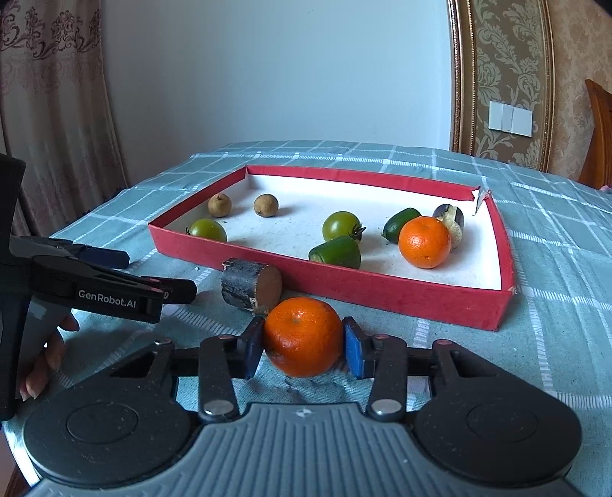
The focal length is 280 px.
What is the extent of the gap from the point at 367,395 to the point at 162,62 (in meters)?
1.134

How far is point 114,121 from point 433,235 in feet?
4.042

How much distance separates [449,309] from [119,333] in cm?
23.3

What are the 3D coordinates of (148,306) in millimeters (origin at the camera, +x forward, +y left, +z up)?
(140, 85, -28)

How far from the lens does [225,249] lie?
8.43 inches

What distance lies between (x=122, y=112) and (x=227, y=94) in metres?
0.473

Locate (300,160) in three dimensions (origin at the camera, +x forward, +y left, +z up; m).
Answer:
(0.524, 0.005, 0.178)

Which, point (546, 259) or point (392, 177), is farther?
point (392, 177)

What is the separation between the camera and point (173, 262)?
0.845 ft

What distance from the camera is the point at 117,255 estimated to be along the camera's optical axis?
0.245m

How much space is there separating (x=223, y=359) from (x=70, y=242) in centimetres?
23.7

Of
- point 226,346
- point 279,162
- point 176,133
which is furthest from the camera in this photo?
point 176,133

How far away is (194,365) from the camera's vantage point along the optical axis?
0.086 m

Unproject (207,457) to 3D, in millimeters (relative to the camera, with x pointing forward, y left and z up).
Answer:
(40, 17, -37)

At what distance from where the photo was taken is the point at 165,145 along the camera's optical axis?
948mm

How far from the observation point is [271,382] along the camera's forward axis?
0.483 feet

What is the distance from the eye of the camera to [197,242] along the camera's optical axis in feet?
0.740

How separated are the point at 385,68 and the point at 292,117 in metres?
0.338

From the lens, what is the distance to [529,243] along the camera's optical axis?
24.1 centimetres

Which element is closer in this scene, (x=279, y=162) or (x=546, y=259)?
(x=546, y=259)

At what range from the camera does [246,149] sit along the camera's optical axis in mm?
670

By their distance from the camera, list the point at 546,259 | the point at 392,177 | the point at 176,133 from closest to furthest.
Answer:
the point at 546,259
the point at 392,177
the point at 176,133

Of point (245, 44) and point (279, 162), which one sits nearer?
point (279, 162)
